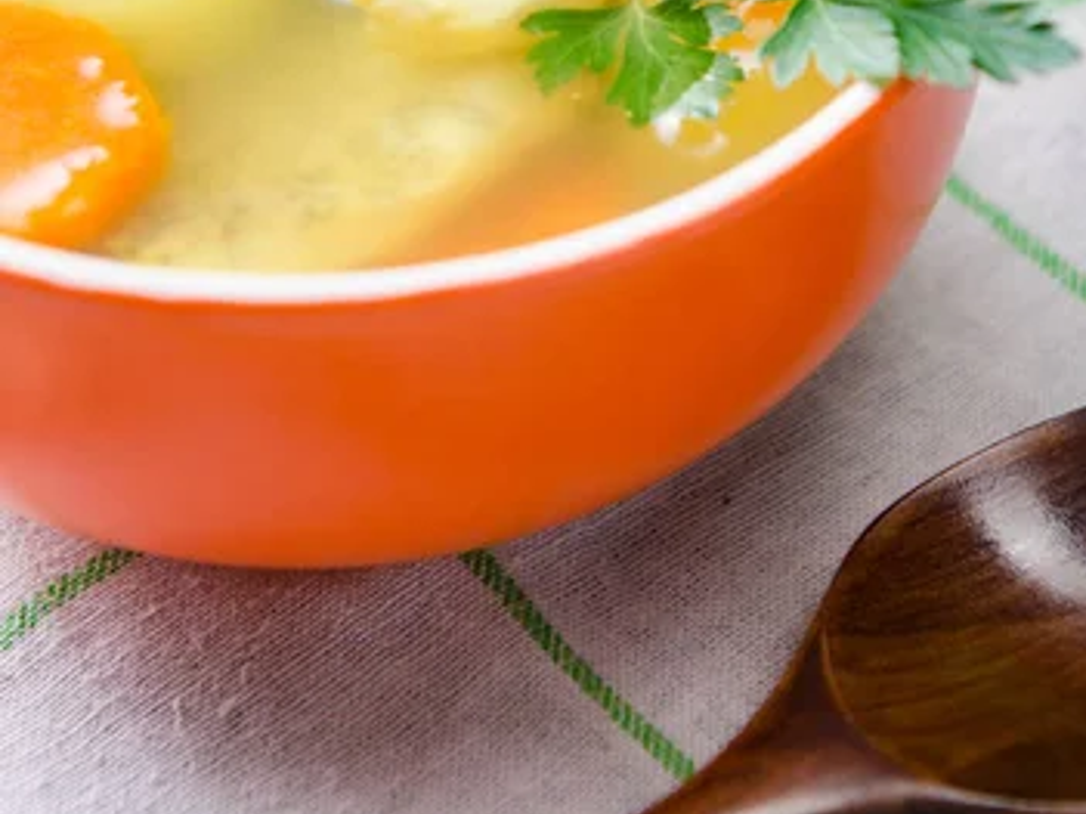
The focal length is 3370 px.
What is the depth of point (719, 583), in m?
0.364
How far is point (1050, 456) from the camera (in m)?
0.365
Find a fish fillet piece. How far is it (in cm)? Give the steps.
Pixel: (329, 153)
Endpoints: (112, 236), (539, 94)
Span in pixels = √((539 − 112)² + (236 − 94)²) = 450 px
True span ≈ 4.8 cm
Depth = focal length × true span ÷ span in pixels = 3370 × 4.8 ÷ 450 = 35.9 cm
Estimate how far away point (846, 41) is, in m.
0.336
